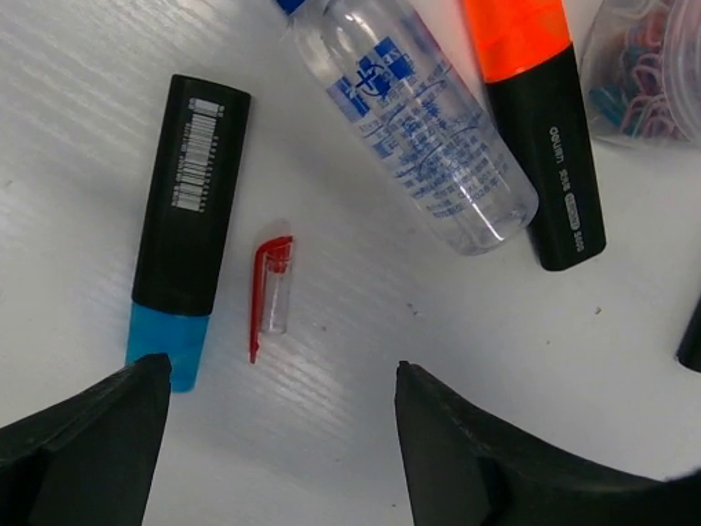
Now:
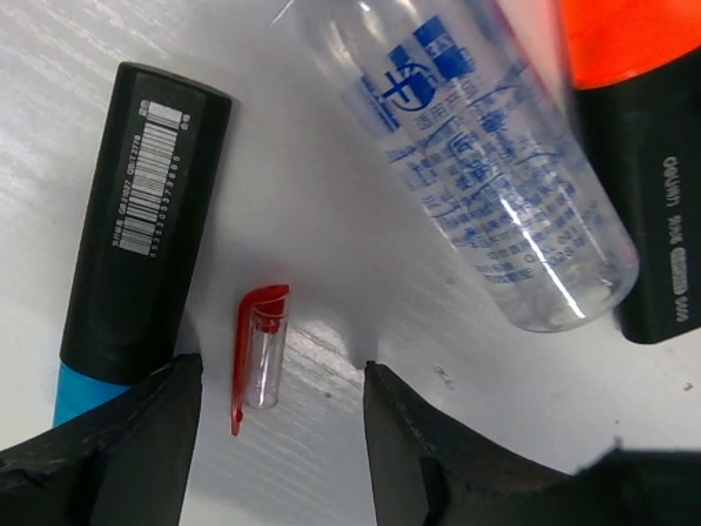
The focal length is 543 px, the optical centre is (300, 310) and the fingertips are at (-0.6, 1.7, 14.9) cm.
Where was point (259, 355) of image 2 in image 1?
[271, 292]
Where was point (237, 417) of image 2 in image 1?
[254, 347]
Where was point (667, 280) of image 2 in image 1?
[564, 218]
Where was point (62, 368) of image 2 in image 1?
[134, 306]
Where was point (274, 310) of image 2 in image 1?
[282, 254]
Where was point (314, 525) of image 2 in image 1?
[317, 443]
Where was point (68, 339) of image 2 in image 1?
[139, 281]
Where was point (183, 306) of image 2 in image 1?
[223, 251]
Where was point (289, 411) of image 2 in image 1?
[295, 339]
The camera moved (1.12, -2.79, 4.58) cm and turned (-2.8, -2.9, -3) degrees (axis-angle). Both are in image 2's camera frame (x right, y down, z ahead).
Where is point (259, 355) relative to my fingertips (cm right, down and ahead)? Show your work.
Match in image 1: (271, 292)
Lens distortion: small
With the camera's turn undone = (271, 292) rotated by (2.8, 2.9, 3) degrees = (300, 265)
Disparity in y = 265 - 355 = -90 px
Pixels from centre = 265 - 310 = -45 px
Depth = (focal length * move down - pixels from centre * move ahead) / disparity = (543 * (-2.79) - (-45) * 4.58) / (-90) = (-1514.97 - (-206.1)) / (-90) = -1308.87 / (-90) = 14.5 cm
Right of the camera = (x - centre x) * depth / focal length = (259 - 300) * 14.5 / 543 = -1.1 cm
Down from the camera = (y - centre y) * depth / focal length = (355 - 310) * 14.5 / 543 = 1.2 cm
From the fingertips = (right, down, depth) - fingertips = (-1.1, 1.2, 14.5) - (-0.6, 1.7, 14.9) = (-0.5, -0.5, -0.4) cm
Between the fingers? yes
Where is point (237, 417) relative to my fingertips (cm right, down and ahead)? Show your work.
Match in image 1: (254, 347)
Lens distortion: small
With the camera's turn undone = (254, 347) rotated by (2.8, 2.9, 3) degrees = (280, 319)
Disparity in y = 319 - 417 = -98 px
Pixels from centre = 319 - 310 = 9 px
Depth = (focal length * move down - pixels from centre * move ahead) / disparity = (543 * (-2.79) - 9 * 4.58) / (-98) = (-1514.97 - 41.22) / (-98) = -1556.19 / (-98) = 15.9 cm
Right of the camera = (x - centre x) * depth / focal length = (237 - 300) * 15.9 / 543 = -1.8 cm
Down from the camera = (y - centre y) * depth / focal length = (417 - 310) * 15.9 / 543 = 3.1 cm
From the fingertips = (right, down, depth) - fingertips = (-1.8, 3.1, 15.9) - (-0.6, 1.7, 14.9) = (-1.2, 1.4, 1.0) cm
Between the fingers? maybe
